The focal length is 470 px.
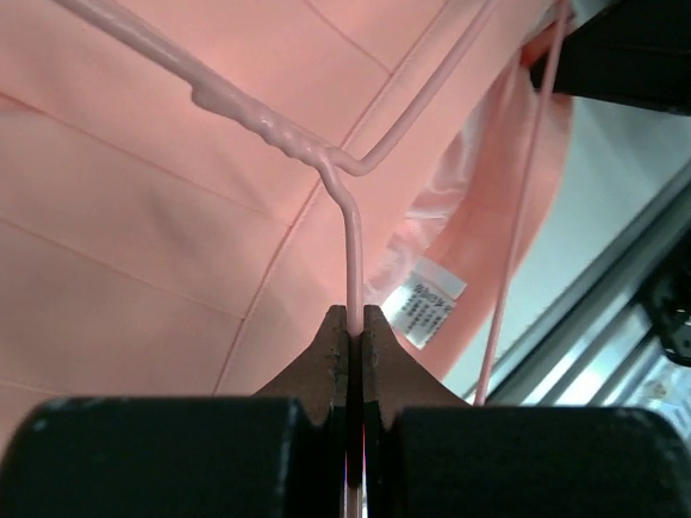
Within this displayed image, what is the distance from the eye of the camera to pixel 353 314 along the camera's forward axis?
0.127 metres

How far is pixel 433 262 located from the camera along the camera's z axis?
0.250 m

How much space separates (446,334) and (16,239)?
0.186 metres

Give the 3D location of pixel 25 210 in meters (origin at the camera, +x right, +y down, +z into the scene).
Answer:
(-0.109, -0.017, 0.162)

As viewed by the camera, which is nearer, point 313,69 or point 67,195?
point 67,195

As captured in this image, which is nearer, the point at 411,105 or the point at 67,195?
the point at 67,195

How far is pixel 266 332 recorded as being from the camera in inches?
7.56

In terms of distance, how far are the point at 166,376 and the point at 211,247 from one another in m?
0.052

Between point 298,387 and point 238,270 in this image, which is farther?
point 238,270

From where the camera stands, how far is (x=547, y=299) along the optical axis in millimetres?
300

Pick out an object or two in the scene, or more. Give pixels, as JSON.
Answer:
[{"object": "hanger", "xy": [354, 255]}]

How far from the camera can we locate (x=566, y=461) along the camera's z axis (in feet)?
0.102

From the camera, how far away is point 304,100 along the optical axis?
0.221 meters

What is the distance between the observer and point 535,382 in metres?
0.293

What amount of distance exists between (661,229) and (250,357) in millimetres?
322

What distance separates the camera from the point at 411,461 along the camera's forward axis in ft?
0.105

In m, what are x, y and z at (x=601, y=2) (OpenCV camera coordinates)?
(0.181, -0.181, 0.321)

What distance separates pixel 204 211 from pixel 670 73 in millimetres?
200
